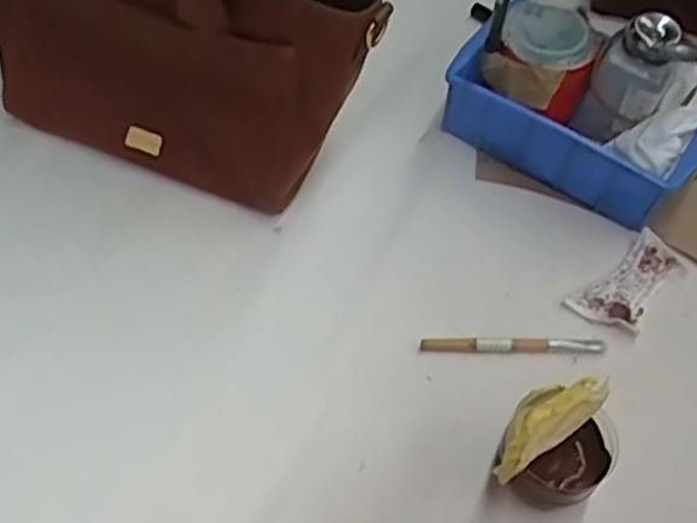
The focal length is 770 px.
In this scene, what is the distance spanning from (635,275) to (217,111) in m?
0.333

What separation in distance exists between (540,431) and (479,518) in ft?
0.261

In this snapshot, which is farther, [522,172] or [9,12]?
[522,172]

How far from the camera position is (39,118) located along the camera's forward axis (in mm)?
608

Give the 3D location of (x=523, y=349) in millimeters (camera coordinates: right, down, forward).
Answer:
(122, 61, 532)

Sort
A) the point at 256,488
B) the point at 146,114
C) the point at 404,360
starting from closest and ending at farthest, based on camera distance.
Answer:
the point at 256,488 < the point at 404,360 < the point at 146,114

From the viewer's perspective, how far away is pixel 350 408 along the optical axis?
0.495 meters

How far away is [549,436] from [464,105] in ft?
0.955

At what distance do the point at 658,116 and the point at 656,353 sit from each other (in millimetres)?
190

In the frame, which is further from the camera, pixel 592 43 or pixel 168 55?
pixel 592 43

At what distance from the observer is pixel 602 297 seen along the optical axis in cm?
55.9

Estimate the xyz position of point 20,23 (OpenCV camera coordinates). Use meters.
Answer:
(-0.243, -0.176, 0.573)

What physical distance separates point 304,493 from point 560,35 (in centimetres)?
43.5

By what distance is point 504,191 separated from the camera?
622 mm

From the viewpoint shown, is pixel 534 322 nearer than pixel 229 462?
No

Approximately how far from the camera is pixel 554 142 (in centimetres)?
59.0

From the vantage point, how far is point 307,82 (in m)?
0.503

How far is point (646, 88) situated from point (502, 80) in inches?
4.39

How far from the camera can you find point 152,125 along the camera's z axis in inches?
22.77

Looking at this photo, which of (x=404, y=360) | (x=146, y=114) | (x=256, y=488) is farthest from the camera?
(x=146, y=114)

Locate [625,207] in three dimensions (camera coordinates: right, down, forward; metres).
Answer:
(0.214, -0.042, 0.588)

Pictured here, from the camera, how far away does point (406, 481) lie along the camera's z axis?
476 millimetres

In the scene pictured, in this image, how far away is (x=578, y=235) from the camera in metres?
0.599
